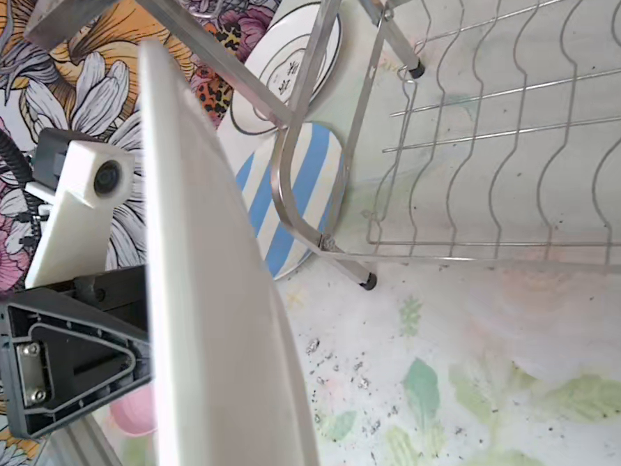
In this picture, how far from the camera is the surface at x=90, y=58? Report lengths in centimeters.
around 63.1 centimeters
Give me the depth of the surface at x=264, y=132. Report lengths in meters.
around 0.642 meters
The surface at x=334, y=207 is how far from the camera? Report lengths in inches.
around 19.7 inches
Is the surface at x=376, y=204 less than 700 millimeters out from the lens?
yes
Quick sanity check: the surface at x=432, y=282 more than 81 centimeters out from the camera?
no
